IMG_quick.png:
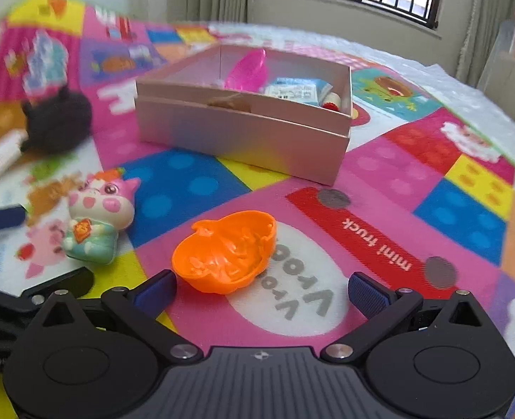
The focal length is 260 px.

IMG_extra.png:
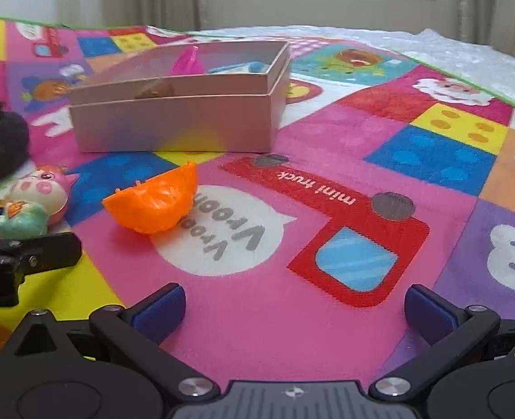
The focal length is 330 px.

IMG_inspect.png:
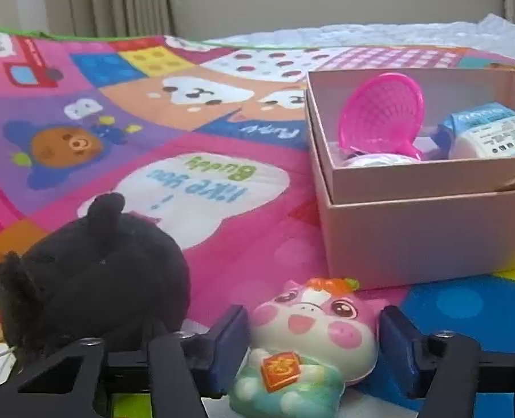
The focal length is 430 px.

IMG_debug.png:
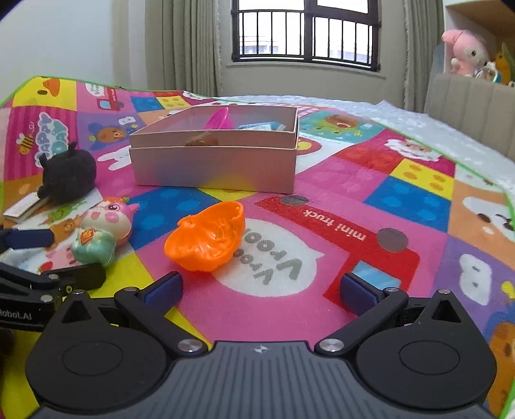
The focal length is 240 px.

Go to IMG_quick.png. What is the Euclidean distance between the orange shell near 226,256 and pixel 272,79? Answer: About 286 mm.
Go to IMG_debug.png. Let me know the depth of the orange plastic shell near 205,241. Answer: About 146 mm.
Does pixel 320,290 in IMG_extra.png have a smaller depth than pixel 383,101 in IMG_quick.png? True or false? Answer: True.
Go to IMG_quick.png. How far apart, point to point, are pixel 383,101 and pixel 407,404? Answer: About 449 mm.
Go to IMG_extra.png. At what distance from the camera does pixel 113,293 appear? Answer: About 153 mm.
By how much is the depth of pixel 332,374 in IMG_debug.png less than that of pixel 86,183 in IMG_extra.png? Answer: 197 mm.
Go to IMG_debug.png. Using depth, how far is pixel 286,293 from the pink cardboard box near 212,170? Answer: About 155 mm.
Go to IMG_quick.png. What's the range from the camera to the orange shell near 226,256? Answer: About 140 mm.
